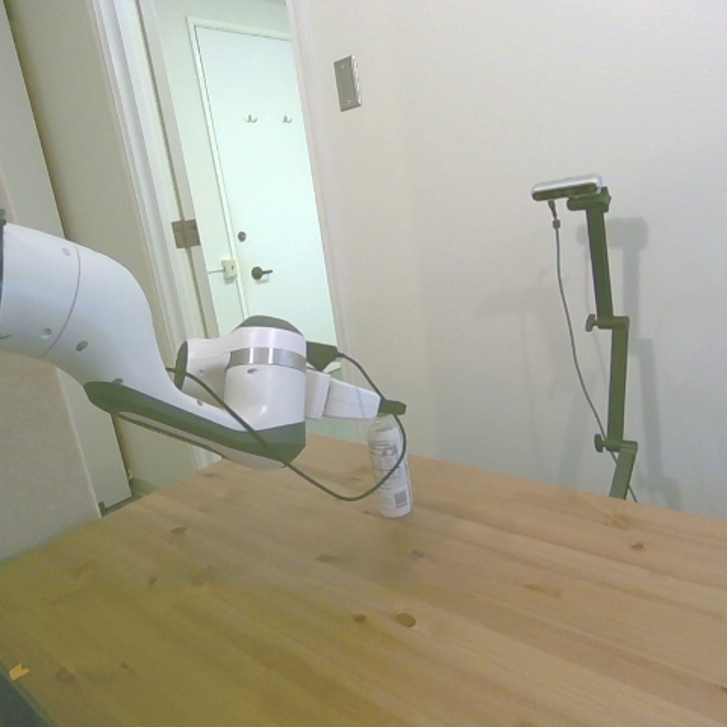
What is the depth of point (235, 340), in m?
0.710
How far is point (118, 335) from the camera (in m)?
0.536
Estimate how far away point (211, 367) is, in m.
0.723
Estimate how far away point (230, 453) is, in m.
0.667
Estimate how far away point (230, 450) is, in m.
0.660
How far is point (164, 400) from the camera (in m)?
0.581
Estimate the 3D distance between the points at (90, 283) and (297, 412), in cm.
27.4
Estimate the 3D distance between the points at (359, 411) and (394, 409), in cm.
12.9
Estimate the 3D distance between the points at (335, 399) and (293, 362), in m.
0.109
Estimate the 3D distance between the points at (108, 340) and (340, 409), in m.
0.337
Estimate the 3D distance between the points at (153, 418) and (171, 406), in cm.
2.0
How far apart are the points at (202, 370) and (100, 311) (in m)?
0.218
